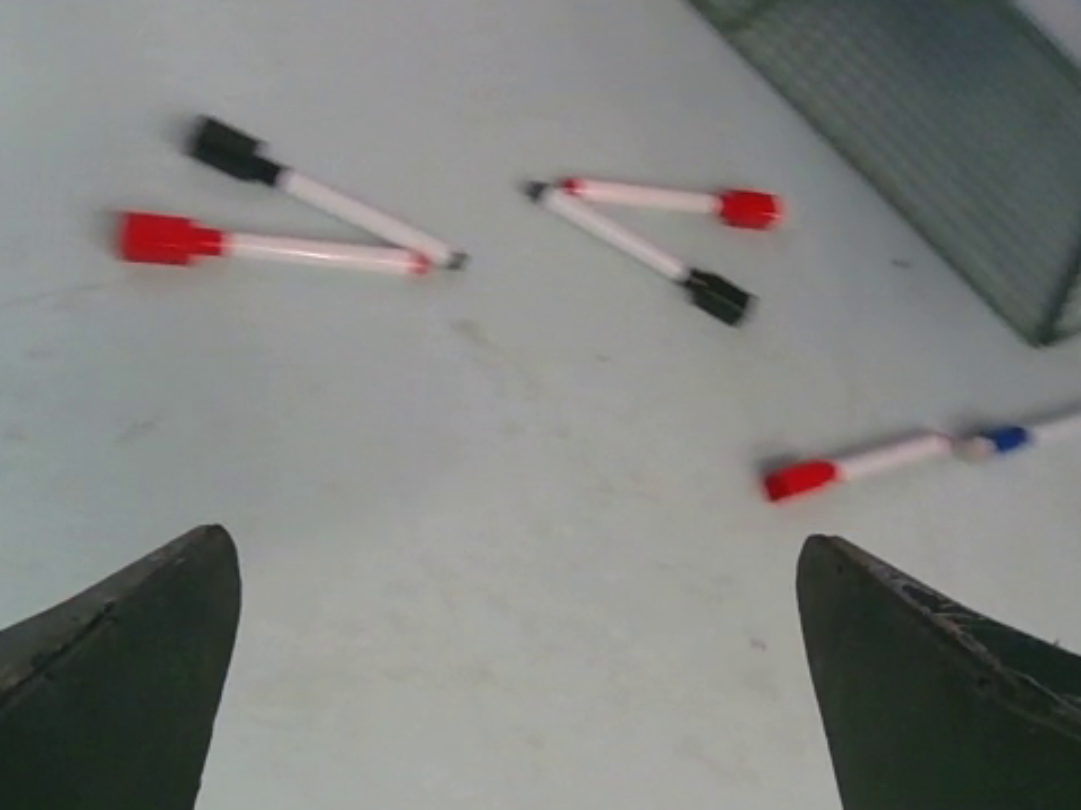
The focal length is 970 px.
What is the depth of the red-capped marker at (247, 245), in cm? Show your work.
Real span ~ 10.8 cm
Endpoints: (118, 236), (431, 259)
Apparent span = sqrt((431 - 118)**2 + (259 - 236)**2) = 314 px
Distance from the camera = focal length * real span / apparent span = 970 * 10.8 / 314 = 33.4 cm
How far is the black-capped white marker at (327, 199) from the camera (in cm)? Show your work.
Real span ~ 10.6 cm
Endpoints: (192, 132), (463, 267)
Apparent span = sqrt((463 - 192)**2 + (267 - 132)**2) = 303 px
Distance from the camera = focal length * real span / apparent span = 970 * 10.6 / 303 = 33.9 cm
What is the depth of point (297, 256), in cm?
33.9
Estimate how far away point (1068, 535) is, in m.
0.461
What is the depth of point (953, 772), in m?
0.095
